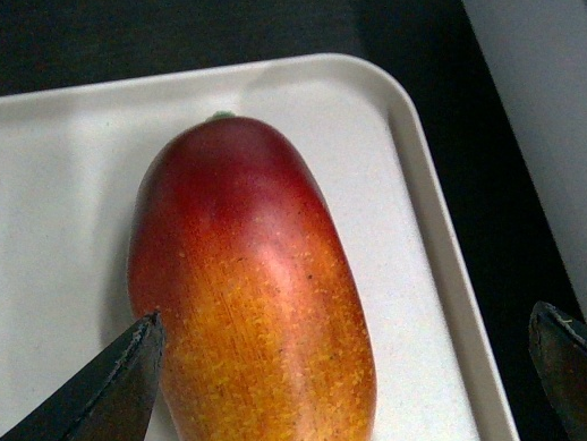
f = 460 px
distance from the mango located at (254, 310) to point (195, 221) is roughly 1.0 inches
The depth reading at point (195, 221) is 4.4 inches.
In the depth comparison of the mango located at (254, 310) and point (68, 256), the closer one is the mango located at (254, 310).
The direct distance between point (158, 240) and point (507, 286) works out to 4.9 inches.
